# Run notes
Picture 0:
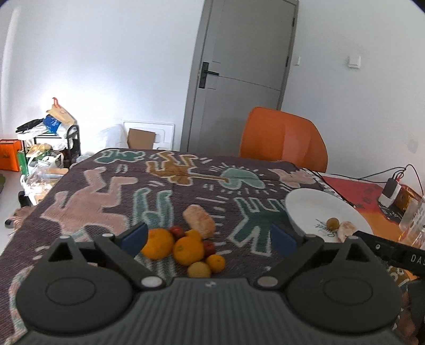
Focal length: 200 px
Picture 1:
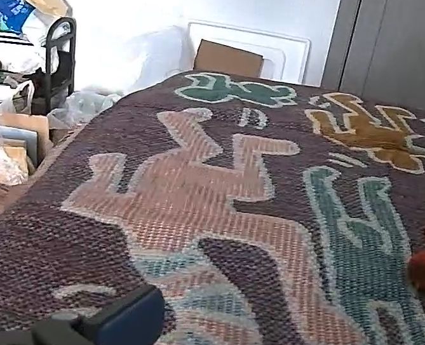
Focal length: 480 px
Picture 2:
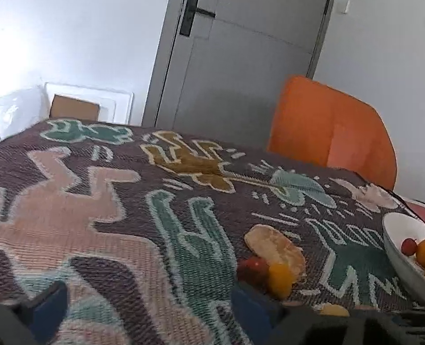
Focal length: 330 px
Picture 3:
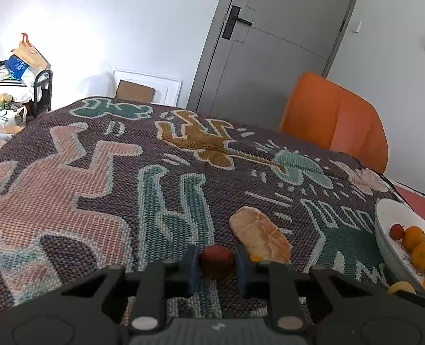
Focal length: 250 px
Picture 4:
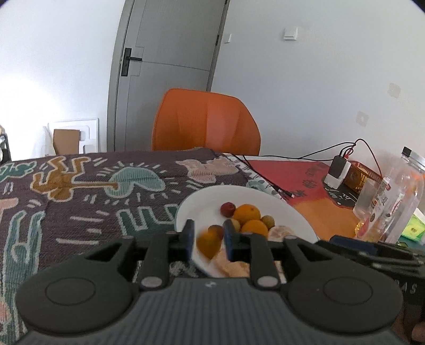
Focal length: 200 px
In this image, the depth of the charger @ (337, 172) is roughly 54.3 cm.
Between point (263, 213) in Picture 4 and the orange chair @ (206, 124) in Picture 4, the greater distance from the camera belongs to the orange chair @ (206, 124) in Picture 4.
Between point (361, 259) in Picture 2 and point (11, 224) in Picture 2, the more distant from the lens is point (361, 259) in Picture 2.
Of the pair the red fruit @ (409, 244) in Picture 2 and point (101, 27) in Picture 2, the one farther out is point (101, 27) in Picture 2.
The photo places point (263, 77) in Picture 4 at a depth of 109.6 cm.
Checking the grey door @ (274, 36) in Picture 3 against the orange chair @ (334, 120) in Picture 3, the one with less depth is the orange chair.
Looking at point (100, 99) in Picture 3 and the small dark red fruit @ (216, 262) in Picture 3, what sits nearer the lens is the small dark red fruit @ (216, 262) in Picture 3.
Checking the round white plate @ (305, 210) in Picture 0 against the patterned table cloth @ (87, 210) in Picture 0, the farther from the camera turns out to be the round white plate.
